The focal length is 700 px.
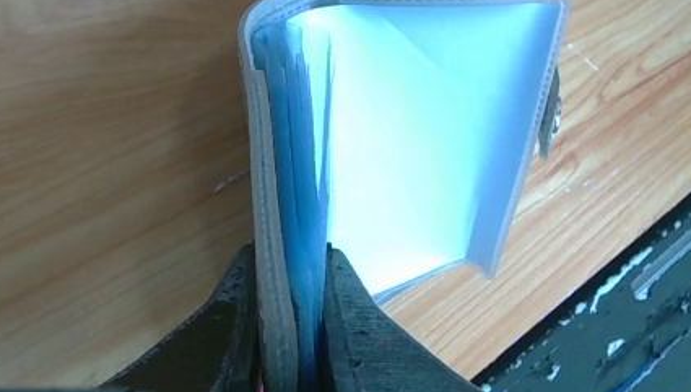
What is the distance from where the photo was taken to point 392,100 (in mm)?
160

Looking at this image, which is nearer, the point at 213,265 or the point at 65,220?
the point at 65,220

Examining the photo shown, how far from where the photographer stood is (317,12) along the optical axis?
143 mm

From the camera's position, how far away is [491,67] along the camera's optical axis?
0.162m

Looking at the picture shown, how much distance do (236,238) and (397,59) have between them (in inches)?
2.37

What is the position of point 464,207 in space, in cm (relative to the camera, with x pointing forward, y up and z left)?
(19.0, -0.3, -3.1)

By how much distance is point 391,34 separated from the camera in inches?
5.97

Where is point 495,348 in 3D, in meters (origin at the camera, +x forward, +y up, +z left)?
(0.262, -0.056, -0.054)

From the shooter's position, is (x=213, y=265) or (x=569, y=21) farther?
(x=569, y=21)

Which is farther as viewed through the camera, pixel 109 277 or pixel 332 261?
pixel 109 277

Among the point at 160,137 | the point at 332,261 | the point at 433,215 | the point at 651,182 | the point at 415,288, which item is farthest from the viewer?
the point at 651,182

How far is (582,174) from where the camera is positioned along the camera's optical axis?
26.6cm

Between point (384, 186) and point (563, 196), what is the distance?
112 mm

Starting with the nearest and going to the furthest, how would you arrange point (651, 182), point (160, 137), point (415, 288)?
point (160, 137), point (415, 288), point (651, 182)

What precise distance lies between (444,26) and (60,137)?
3.34 inches

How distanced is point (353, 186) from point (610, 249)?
0.166m

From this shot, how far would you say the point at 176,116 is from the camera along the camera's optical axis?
157 millimetres

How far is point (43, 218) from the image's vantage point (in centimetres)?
14.4

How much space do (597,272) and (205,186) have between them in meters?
0.191

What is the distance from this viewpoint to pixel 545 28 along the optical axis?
16.0cm

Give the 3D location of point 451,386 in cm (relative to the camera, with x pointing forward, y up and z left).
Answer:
(8.2, -2.2, -1.2)

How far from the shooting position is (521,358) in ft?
0.904
